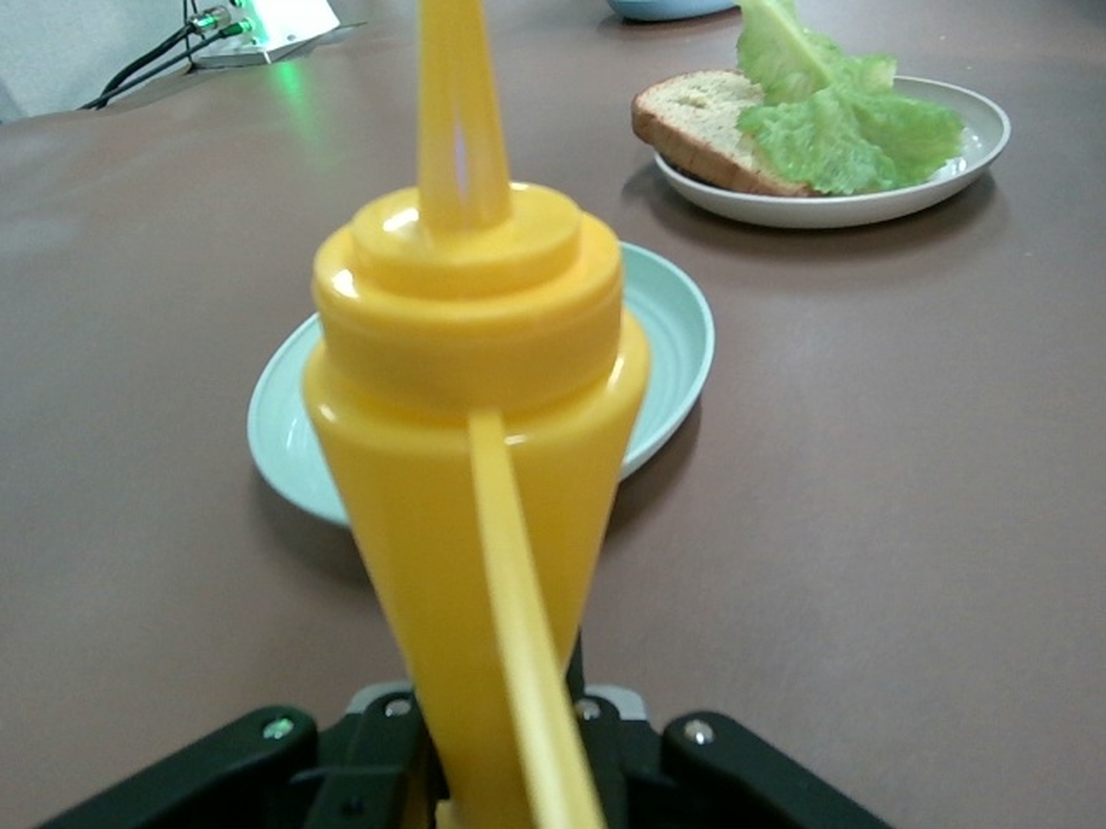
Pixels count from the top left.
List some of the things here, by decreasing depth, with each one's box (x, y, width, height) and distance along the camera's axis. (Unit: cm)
1. bread slice: [631, 69, 183, 128]; 39.9 cm
2. white plate: [655, 78, 356, 152]; 37.9 cm
3. green lettuce leaf: [738, 0, 225, 195]; 36.8 cm
4. white plate: [247, 244, 467, 281]; 29.8 cm

